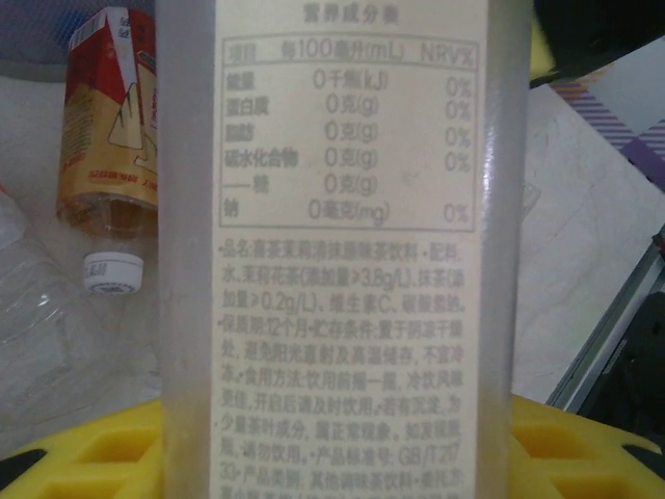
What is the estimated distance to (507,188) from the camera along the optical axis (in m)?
0.051

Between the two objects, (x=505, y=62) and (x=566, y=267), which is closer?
(x=505, y=62)

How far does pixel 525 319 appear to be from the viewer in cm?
33.7

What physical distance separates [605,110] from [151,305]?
587mm

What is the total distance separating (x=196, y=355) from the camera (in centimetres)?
5.0

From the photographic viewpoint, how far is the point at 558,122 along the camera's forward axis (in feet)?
1.519

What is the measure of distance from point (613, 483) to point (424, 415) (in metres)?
0.030

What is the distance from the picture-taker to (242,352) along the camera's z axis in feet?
0.156

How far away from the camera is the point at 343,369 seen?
46mm

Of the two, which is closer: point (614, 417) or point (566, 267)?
point (614, 417)

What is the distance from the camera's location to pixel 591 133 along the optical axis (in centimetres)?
47.1

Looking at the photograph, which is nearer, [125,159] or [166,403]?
[166,403]

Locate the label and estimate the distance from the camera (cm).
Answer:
[343, 260], 4.7 cm

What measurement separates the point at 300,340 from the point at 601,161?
52.4 cm

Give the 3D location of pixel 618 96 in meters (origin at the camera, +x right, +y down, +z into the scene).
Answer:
(0.367, -0.195, 0.507)

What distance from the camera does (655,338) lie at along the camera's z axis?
344 millimetres

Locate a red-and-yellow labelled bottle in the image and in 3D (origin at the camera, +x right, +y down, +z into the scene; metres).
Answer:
(109, 135), at (-0.123, -0.065, 0.230)

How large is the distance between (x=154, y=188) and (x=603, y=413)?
1.181ft

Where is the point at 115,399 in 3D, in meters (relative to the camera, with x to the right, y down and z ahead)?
(-0.123, 0.087, 0.236)
